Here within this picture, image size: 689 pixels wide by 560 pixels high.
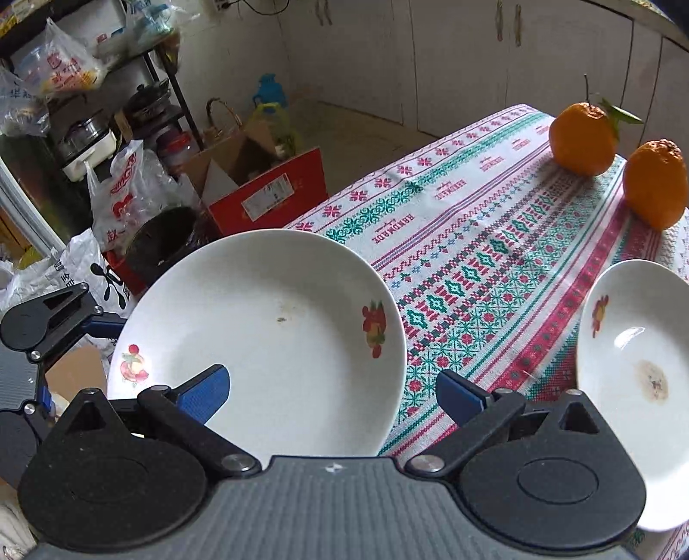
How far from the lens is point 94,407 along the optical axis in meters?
0.067

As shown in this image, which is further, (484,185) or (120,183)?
(120,183)

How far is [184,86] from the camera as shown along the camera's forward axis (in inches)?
47.07

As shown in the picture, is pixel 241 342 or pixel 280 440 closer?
pixel 280 440

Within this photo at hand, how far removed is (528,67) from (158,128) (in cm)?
135.6

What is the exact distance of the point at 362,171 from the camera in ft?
4.106

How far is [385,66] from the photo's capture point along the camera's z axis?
105.1cm

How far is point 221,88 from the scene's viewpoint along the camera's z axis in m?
1.318

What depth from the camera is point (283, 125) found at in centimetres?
107.9

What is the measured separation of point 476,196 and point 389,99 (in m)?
1.207

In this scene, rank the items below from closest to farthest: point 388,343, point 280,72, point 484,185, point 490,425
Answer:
point 490,425 < point 388,343 < point 484,185 < point 280,72

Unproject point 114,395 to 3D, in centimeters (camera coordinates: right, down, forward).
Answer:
(-13.6, 6.2, 15.9)

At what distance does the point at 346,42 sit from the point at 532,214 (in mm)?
1351

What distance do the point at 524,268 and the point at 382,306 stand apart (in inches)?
4.68

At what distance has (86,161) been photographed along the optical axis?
81.4cm

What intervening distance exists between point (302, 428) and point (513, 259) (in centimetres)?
18.5

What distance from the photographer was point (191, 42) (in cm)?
106.0

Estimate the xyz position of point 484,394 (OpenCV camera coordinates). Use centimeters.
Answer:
(5.0, 3.3, 9.5)

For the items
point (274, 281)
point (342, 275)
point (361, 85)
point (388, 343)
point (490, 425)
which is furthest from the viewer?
point (361, 85)

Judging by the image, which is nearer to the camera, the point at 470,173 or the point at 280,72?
the point at 470,173

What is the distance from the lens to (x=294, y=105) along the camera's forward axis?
146.0cm

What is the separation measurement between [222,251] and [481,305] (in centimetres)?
18.0

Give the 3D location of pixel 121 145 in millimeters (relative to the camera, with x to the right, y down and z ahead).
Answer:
(-822, -585, 942)
